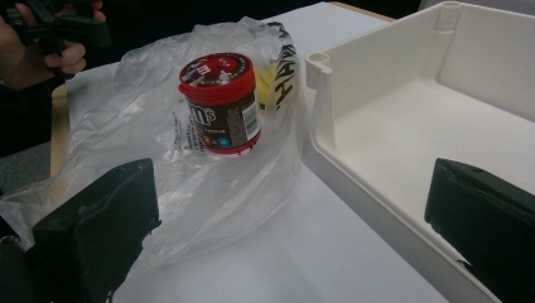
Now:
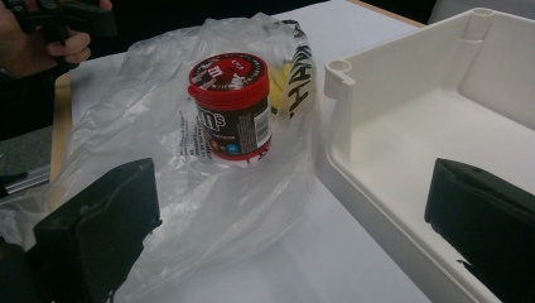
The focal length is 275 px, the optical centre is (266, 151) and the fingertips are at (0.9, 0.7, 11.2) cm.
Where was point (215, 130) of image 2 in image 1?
[206, 125]
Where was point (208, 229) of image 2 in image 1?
[202, 211]
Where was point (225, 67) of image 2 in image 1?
[212, 65]
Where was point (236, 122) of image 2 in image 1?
[226, 115]
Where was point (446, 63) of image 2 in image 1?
[422, 54]
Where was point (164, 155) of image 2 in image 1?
[159, 150]
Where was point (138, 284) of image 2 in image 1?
[137, 264]
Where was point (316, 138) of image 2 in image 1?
[301, 126]
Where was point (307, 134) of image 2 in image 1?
[291, 121]
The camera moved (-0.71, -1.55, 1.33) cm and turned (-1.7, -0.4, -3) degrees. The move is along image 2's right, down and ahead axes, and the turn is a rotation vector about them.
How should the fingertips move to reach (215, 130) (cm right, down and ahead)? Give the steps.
Match in image 1: (206, 125)
Lens distortion: small
Without the rotation = (206, 125) rotated by (1.7, 0.4, 3) degrees = (209, 114)
Shift in y = 114 − 130 = -16 px
Pixels from centre = 114 − 151 = -37 px
Depth = (focal length × move down − pixels from centre × move ahead) / shift = (275 × (-1.55) − (-37) × 1.33) / (-16) = (-426.25 − (-49.21)) / (-16) = -377.04 / (-16) = 23.6 cm
Right of the camera = (x − centre x) × depth / focal length = (215 − 266) × 23.6 / 275 = -4.4 cm
Down from the camera = (y − centre y) × depth / focal length = (130 − 151) × 23.6 / 275 = -1.8 cm
From the fingertips = (right, down, depth) − fingertips = (-4.4, -1.8, 23.6) − (0.9, 0.7, 11.2) = (-5.3, -2.5, 12.4) cm
Between the fingers? no
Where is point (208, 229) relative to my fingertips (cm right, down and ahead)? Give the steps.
Match in image 1: (202, 211)
Lens distortion: small
Without the rotation = (202, 211) rotated by (1.7, 0.4, 3) degrees = (202, 199)
Shift in y = 199 − 229 = -30 px
Pixels from centre = 199 − 151 = 48 px
Depth = (focal length × move down − pixels from centre × move ahead) / shift = (275 × (-1.55) − 48 × 1.33) / (-30) = (-426.25 − 63.84) / (-30) = -490.09 / (-30) = 16.3 cm
Right of the camera = (x − centre x) × depth / focal length = (208 − 266) × 16.3 / 275 = -3.4 cm
Down from the camera = (y − centre y) × depth / focal length = (229 − 151) × 16.3 / 275 = 4.6 cm
From the fingertips = (right, down, depth) − fingertips = (-3.4, 4.6, 16.3) − (0.9, 0.7, 11.2) = (-4.3, 3.9, 5.1) cm
Between the fingers? no
